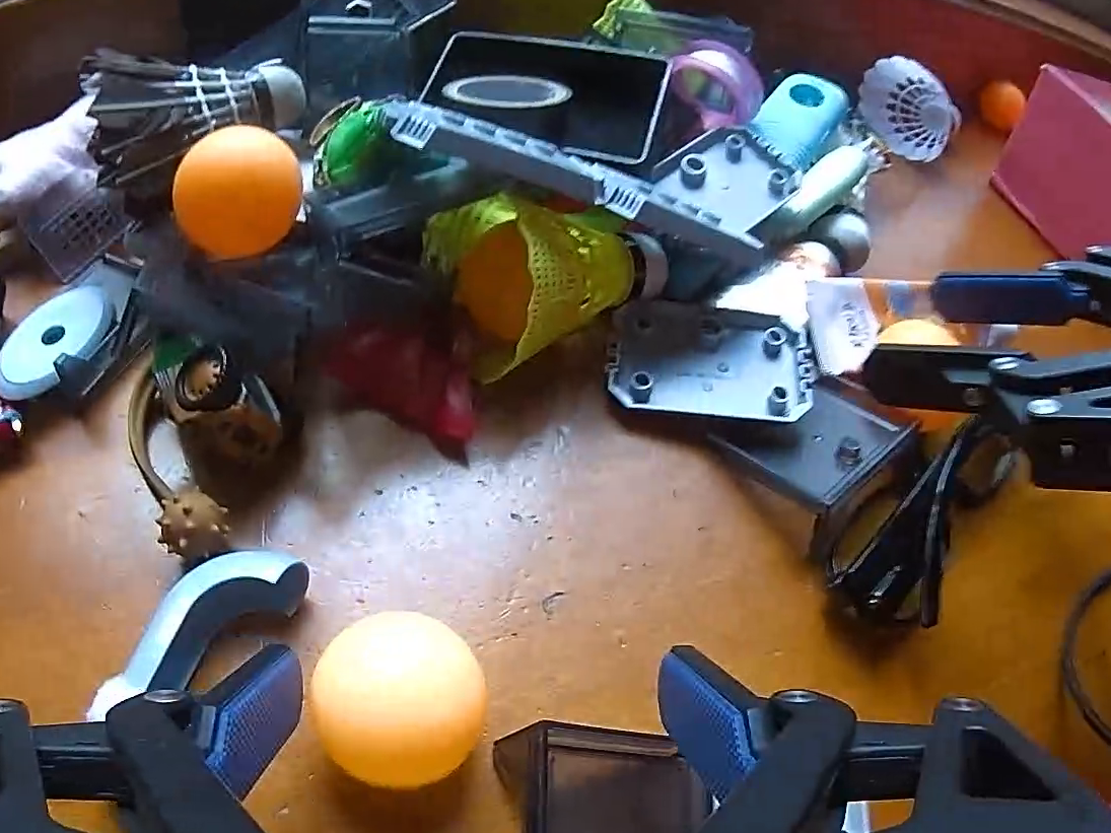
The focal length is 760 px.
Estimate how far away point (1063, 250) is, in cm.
35.2
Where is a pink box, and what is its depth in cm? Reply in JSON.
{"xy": [1101, 163], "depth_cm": 30.4}
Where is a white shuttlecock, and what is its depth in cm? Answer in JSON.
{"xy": [903, 105], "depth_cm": 37.6}
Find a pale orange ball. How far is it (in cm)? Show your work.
Pixel: (396, 691)
Edges: (359, 621), (438, 779)
Span in the image = sqrt((438 - 359)**2 + (779 - 621)**2) = 177 px
Physical span ~ 3.8 cm
Distance from the camera = focal length * physical span / span in the image = 760 * 3.8 / 177 = 16.3 cm
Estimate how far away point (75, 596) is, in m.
0.192
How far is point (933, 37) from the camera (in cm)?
40.1
